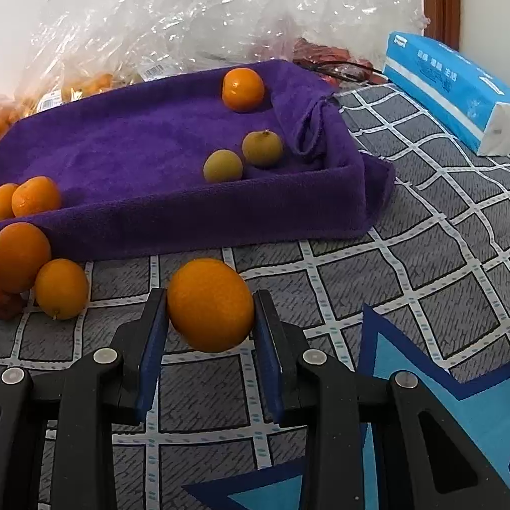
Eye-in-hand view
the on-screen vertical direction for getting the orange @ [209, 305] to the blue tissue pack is up
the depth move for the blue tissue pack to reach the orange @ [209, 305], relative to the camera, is closer
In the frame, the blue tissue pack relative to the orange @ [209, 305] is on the right.
